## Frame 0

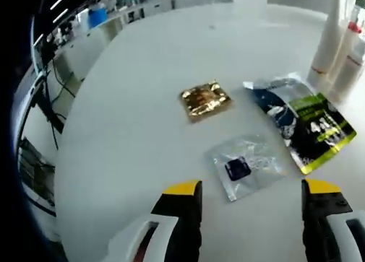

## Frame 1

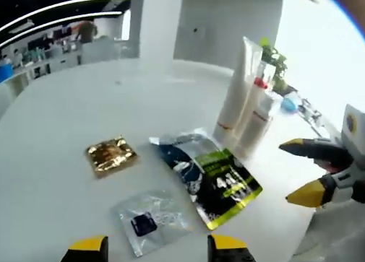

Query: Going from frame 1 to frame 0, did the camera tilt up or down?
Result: down
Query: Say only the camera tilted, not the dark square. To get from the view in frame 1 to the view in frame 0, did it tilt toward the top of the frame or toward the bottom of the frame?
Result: toward the bottom of the frame
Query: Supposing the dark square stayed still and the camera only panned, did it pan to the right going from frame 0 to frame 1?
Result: yes
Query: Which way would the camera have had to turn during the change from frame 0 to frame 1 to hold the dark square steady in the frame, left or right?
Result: left
